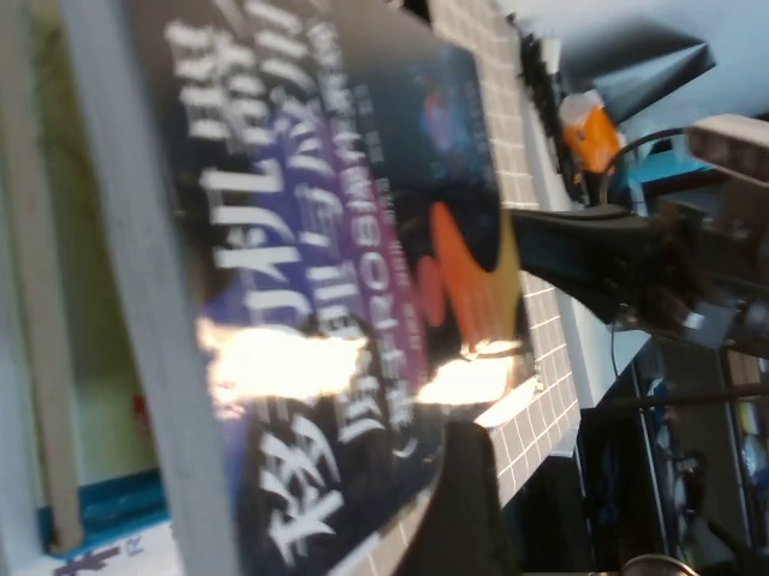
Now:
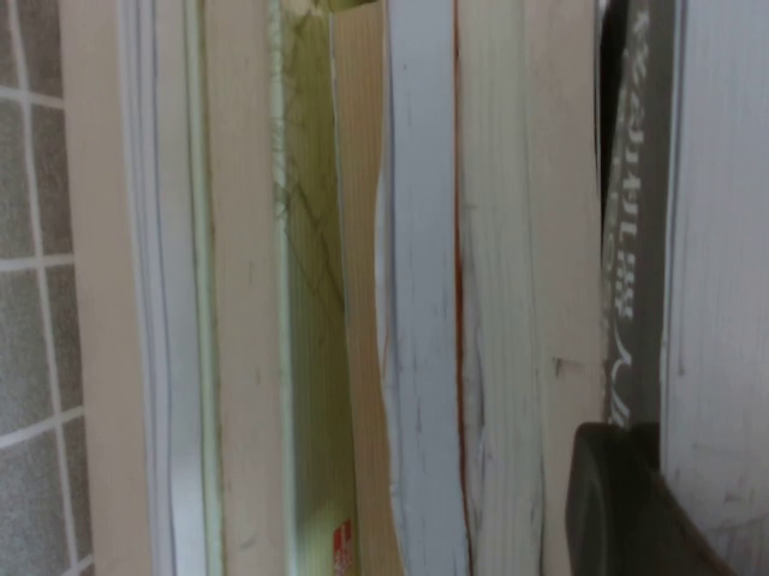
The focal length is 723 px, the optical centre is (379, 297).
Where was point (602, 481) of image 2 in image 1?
on the gripper
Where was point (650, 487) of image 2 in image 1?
on the gripper
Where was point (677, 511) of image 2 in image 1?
on the gripper
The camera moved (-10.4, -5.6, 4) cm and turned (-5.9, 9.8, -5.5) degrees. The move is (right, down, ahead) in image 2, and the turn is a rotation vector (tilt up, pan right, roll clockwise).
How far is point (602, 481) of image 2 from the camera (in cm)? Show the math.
Same point in image 1: it moves with the camera, so can't triangulate
Estimated depth ≈ 9.2 cm
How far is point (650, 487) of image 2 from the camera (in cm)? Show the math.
Same point in image 1: it moves with the camera, so can't triangulate
Estimated depth ≈ 8.9 cm
